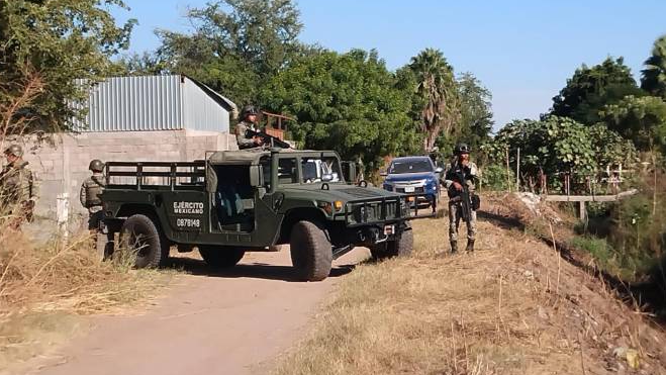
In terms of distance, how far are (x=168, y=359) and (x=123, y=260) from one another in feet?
15.1

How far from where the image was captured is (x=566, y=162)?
97.7ft

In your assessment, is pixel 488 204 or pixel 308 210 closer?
pixel 308 210

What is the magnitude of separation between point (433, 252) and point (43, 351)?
24.0 ft

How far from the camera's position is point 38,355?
7910 mm

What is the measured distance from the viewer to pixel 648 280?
63.2ft

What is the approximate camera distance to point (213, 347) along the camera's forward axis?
331 inches

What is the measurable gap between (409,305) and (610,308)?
4.45 meters

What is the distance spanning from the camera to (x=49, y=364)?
7.66 meters

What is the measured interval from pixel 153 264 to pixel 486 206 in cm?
1413

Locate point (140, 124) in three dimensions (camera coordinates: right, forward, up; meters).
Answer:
(-5.94, 26.05, 1.94)

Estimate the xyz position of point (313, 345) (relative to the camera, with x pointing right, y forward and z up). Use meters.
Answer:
(-0.18, 8.01, -1.50)

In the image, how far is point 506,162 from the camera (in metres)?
31.9

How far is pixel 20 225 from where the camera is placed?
395 inches

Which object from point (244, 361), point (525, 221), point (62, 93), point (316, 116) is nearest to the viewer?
point (244, 361)

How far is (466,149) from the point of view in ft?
43.0

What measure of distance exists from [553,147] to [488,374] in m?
25.2

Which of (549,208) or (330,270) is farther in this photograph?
(549,208)

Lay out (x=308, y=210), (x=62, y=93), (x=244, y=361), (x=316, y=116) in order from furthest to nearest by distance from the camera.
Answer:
(x=316, y=116)
(x=62, y=93)
(x=308, y=210)
(x=244, y=361)

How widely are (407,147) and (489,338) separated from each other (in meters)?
37.1

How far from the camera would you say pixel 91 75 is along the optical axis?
648 inches

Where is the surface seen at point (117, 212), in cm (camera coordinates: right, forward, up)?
(-352, 1377, -41)

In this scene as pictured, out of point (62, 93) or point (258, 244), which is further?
point (62, 93)
